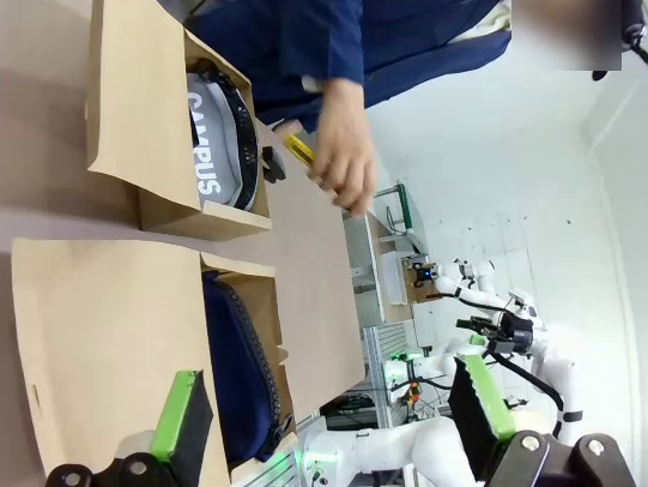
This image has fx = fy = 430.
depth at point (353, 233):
243 cm
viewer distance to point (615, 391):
267 cm
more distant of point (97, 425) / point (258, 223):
point (258, 223)
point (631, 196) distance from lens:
267 cm
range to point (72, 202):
38 cm
